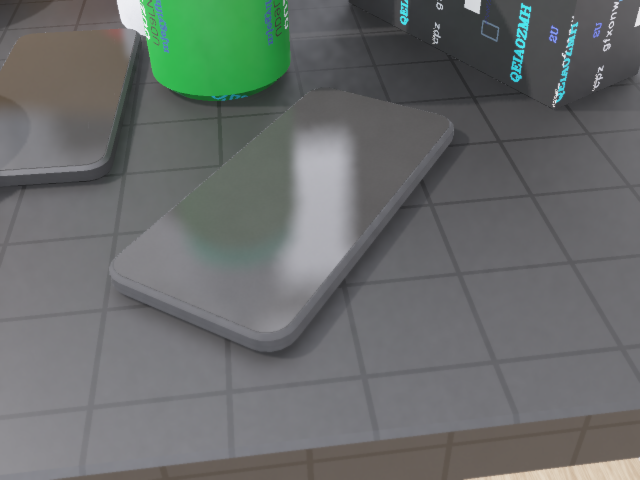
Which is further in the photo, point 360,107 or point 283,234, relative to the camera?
point 360,107

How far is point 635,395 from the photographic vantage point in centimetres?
21.5

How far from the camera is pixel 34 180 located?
0.302m

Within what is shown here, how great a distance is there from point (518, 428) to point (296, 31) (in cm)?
28.0

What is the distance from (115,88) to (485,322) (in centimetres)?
21.6

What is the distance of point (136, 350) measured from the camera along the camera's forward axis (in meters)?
0.233

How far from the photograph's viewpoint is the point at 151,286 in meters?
0.244

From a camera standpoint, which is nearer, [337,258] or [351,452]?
[351,452]

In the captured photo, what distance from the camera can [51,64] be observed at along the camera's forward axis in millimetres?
374

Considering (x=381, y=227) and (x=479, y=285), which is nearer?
(x=479, y=285)

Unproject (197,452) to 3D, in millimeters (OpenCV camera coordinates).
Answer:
(-34, 59, 203)

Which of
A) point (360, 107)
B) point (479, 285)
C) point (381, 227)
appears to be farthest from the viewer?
point (360, 107)

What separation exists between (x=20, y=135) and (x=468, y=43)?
0.727ft

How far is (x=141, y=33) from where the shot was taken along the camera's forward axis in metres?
0.419

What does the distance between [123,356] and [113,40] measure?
8.85 inches

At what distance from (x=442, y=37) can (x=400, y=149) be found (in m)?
0.114

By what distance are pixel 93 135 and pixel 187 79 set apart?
0.054 meters

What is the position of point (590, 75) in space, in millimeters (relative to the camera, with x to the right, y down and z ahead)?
(128, -78, 345)

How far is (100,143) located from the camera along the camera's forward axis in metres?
0.314

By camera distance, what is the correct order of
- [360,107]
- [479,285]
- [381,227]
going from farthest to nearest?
1. [360,107]
2. [381,227]
3. [479,285]

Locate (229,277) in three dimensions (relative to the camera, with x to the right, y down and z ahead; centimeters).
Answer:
(-3.1, 1.3, 24.7)

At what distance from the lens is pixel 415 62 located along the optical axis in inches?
15.18

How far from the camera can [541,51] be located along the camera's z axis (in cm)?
33.6
